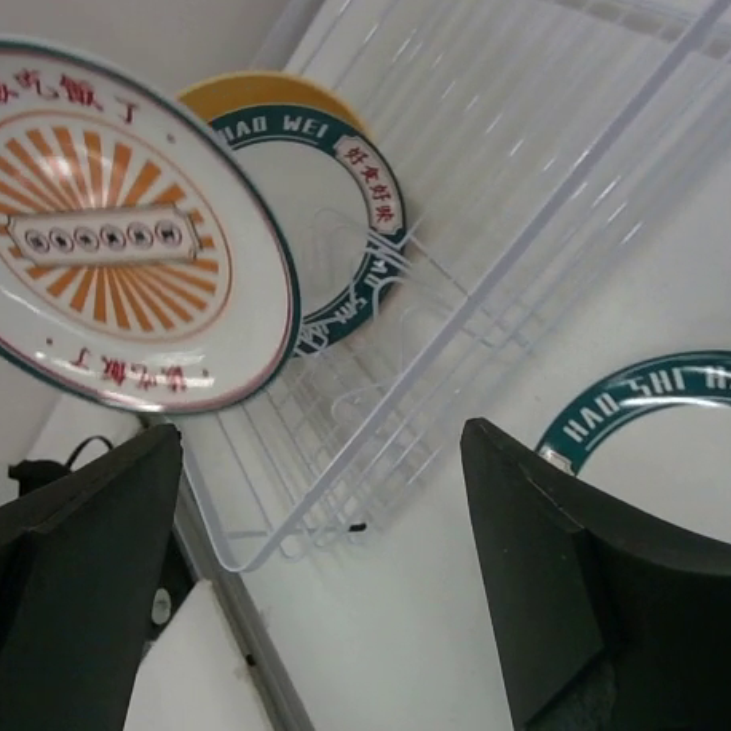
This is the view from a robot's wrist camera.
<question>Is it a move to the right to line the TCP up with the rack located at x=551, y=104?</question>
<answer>Yes</answer>
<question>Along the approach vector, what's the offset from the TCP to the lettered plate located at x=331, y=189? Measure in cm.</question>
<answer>The axial distance from the jaws to the lettered plate located at x=331, y=189 is 27.5 cm.</answer>
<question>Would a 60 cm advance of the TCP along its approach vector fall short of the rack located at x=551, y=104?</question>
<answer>No</answer>
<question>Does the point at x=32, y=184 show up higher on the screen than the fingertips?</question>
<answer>Yes.</answer>
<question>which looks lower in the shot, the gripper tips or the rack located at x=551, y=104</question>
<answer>In the shot, the gripper tips appear lower than the rack located at x=551, y=104.</answer>
